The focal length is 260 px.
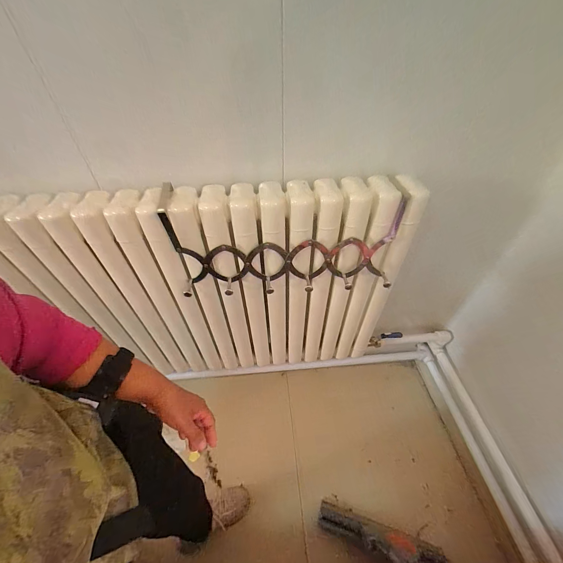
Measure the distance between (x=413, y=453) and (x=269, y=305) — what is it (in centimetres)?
83.2

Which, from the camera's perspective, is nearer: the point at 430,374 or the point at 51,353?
the point at 51,353

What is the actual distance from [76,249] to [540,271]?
1.206 m

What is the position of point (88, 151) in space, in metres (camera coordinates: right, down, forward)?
(-0.397, -0.268, 0.537)

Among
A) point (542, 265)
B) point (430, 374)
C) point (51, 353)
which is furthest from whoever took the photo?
point (430, 374)

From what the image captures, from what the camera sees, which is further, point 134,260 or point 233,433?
point 233,433

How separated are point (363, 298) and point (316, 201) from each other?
13.55 inches

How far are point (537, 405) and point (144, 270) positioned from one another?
119.6 cm

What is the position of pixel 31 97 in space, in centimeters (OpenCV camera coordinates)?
(-44.6, -32.9, 46.6)

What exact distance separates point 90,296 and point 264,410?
88.8 centimetres

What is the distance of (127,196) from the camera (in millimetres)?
521

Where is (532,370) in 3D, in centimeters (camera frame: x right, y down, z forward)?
(79.1, 28.1, 82.3)

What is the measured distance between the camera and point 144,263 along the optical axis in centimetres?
58.2

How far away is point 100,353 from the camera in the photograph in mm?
365

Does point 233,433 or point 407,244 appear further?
point 233,433

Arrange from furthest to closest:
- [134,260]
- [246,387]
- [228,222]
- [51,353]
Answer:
[246,387] > [134,260] > [228,222] > [51,353]

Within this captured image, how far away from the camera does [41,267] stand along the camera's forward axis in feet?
1.820

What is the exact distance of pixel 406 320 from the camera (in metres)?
1.050

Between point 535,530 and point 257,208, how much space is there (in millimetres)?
1123

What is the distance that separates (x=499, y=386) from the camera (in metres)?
0.896

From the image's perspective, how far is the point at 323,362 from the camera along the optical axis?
1.076 m

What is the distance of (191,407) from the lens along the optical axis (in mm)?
403

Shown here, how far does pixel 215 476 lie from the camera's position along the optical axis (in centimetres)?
96.5
